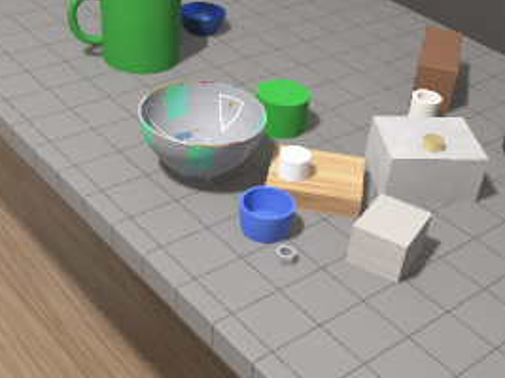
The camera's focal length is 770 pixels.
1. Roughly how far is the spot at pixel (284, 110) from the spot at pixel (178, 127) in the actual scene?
About 10.8 centimeters
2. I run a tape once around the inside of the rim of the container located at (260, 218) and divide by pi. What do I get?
About 4.2 centimeters
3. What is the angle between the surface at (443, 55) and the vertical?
About 90 deg
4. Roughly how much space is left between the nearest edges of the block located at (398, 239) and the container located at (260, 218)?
About 5.4 centimeters
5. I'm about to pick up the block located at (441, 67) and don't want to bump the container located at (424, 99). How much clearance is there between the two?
About 1.5 centimeters
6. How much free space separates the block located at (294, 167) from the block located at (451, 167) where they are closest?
About 1.0 centimeters
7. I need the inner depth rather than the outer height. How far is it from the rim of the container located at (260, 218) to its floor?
About 2.3 centimeters
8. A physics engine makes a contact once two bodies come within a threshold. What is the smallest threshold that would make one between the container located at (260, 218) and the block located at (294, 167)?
About 1.3 centimeters
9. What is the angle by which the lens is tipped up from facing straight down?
About 55 deg
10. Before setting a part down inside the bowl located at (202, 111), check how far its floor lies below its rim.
About 5.6 centimeters
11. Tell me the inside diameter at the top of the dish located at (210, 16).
About 5.4 centimeters
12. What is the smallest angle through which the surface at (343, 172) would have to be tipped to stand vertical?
About 90 deg
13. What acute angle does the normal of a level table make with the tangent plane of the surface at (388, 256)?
About 0 deg
